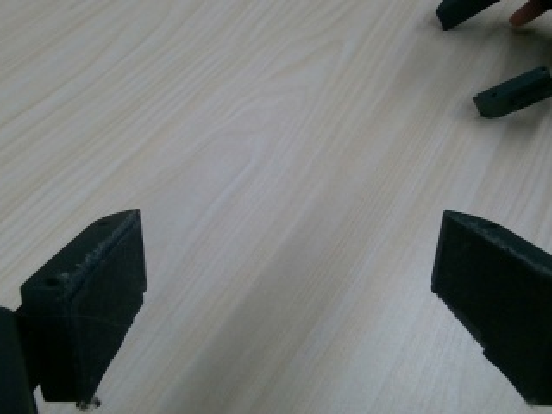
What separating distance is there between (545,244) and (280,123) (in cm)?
17.1

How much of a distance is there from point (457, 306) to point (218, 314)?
0.123 m

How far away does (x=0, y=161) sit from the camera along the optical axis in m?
0.214

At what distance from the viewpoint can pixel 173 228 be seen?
20.4 cm

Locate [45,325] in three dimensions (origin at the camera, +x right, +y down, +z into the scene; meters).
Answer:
(-0.039, 0.020, 0.061)

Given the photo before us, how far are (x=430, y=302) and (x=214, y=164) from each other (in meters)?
0.142

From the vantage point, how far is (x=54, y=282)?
6.3 cm

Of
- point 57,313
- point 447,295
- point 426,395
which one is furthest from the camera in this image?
point 426,395

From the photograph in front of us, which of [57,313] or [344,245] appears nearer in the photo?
[57,313]

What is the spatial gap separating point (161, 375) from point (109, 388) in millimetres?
24

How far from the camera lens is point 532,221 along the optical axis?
227 millimetres

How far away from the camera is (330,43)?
11.22 inches

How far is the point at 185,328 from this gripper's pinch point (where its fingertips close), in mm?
98

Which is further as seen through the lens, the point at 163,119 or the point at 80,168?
the point at 163,119

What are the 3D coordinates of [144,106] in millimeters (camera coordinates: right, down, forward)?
(-87, -66, 241)

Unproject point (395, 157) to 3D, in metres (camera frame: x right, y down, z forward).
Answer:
(0.075, -0.031, 0.240)

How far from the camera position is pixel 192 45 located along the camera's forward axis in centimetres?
27.0

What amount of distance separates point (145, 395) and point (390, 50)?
0.914 ft

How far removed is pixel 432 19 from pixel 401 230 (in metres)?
0.197

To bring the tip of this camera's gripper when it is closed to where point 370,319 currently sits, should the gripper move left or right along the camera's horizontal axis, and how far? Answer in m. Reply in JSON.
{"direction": "right", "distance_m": 0.044}

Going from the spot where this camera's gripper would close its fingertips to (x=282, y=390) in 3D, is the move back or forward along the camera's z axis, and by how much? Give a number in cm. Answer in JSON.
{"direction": "forward", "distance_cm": 6.0}

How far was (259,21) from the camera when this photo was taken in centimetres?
28.9

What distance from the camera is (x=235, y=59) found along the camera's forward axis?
26.7 centimetres

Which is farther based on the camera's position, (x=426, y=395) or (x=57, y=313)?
(x=426, y=395)

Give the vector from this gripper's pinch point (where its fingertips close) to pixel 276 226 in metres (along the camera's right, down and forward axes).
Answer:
(-0.004, 0.004, 0.097)

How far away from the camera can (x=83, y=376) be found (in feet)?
0.211

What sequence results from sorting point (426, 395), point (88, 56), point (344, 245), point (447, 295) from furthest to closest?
1. point (88, 56)
2. point (344, 245)
3. point (426, 395)
4. point (447, 295)
